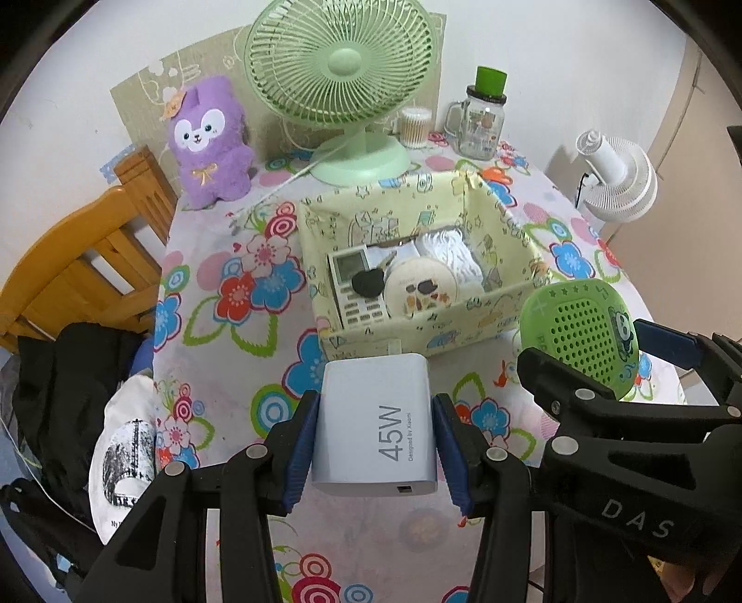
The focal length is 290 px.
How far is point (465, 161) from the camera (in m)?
0.443
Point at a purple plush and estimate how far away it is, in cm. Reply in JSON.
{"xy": [209, 139], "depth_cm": 30.7}
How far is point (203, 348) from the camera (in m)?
0.284
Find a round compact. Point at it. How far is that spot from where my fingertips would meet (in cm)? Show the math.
Where the fingertips would meet: at (373, 398), depth: about 13.1 cm
Round compact: at (422, 290), depth: about 26.6 cm
Ahead = object depth - fingertip depth = 26.6 - 13.1 = 13.5 cm
Right of the fingertips: about 4.6 cm
Down from the fingertips: about -6.6 cm
Straight-line distance = sqrt(ahead^2 + right^2 + down^2) = sqrt(13.5^2 + 4.6^2 + (-6.6)^2) = 15.7 cm
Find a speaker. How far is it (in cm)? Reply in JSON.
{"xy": [582, 336], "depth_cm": 11.7}
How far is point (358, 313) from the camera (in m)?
0.270
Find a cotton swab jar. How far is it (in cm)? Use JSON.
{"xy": [414, 125], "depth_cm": 41.9}
